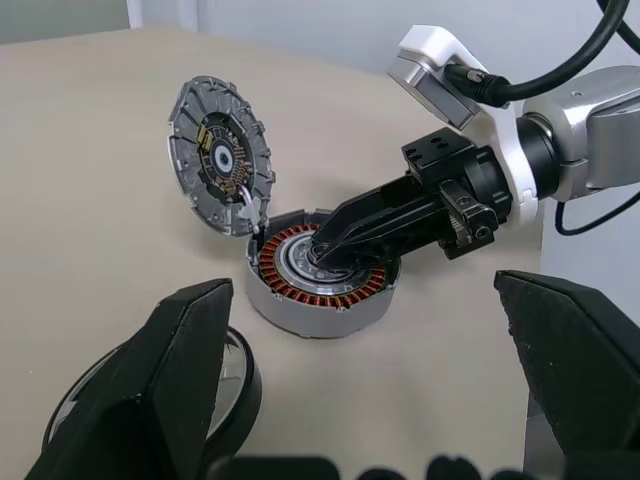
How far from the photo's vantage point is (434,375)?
197mm

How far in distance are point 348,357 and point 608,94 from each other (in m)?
0.18

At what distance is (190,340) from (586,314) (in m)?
0.07

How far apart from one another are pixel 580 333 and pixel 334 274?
0.15 m

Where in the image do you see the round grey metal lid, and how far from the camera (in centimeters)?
[221,156], 21.3 centimeters

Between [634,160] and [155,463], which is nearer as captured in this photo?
[155,463]

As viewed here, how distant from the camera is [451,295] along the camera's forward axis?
24.4cm

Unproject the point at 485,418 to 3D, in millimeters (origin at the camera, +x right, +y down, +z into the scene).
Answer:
(77, 82, 181)

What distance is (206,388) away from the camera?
0.08m

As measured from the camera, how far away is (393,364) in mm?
199

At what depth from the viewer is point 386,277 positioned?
0.22 metres

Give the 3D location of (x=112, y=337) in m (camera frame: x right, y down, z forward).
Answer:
(-0.101, 0.046, 0.189)

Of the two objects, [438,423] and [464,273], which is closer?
[438,423]

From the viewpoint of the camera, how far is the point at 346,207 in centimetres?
22.3

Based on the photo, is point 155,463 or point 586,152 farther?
point 586,152

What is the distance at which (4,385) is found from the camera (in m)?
0.17

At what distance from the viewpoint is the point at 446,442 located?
0.556 feet

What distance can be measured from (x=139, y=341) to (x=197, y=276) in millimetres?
165
